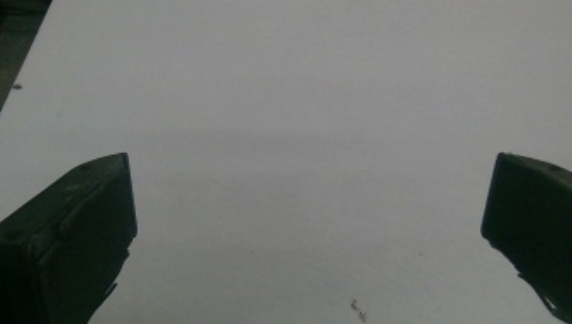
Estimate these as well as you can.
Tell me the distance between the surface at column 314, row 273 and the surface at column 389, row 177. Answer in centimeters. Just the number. 6.3
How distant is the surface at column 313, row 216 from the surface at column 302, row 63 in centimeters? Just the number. 10.2
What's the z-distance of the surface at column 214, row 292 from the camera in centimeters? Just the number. 13.7
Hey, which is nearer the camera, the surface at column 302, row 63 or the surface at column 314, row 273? surface at column 314, row 273
